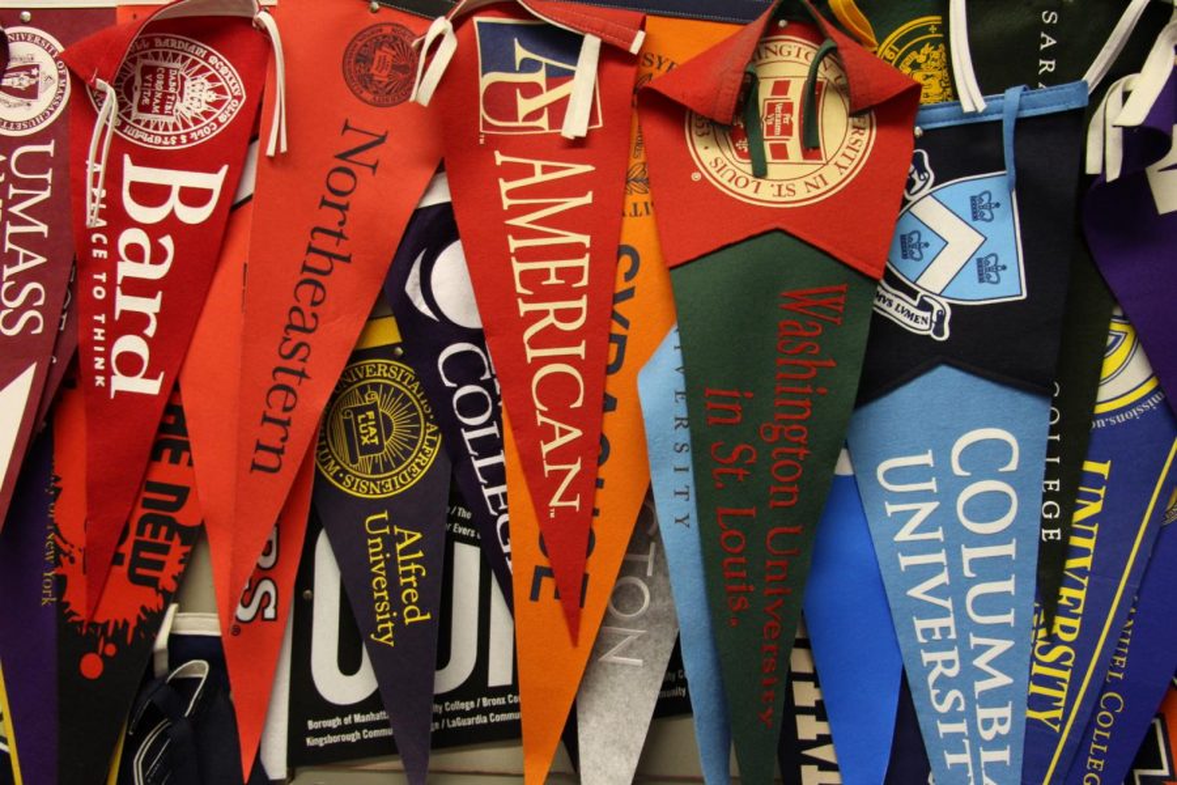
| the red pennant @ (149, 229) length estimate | 2.0 feet. |
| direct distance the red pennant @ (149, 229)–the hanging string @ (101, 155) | 0.3 feet. |
